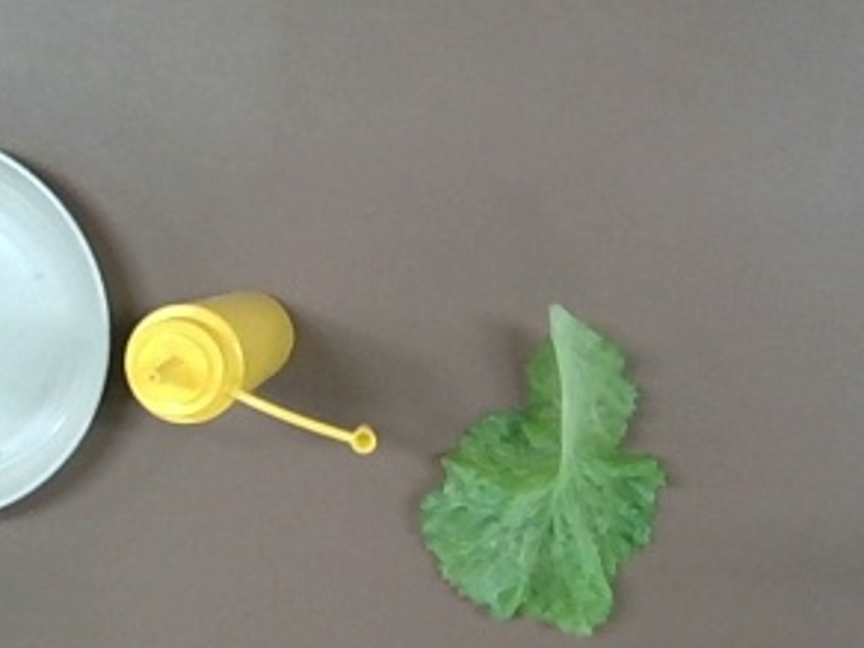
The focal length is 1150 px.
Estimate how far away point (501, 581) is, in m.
0.594
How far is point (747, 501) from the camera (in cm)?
59.7
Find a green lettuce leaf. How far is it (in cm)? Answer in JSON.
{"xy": [540, 510], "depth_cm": 57.9}
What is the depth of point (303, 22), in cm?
56.9
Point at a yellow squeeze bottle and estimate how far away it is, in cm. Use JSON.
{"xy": [196, 359], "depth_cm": 44.3}
